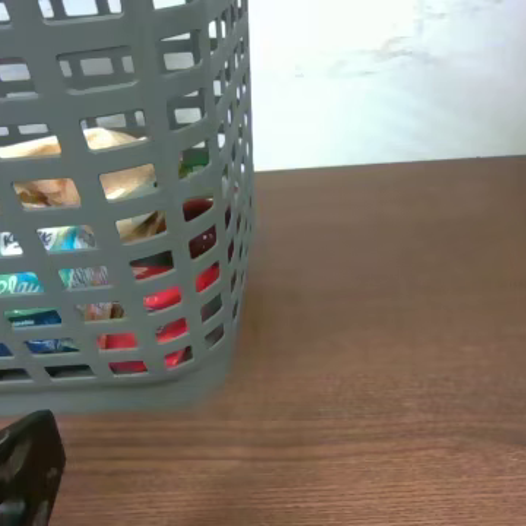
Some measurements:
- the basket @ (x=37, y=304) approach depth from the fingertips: 5 inches
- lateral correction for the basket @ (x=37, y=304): left
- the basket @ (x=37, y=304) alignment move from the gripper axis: left by 6 inches, down by 2 inches
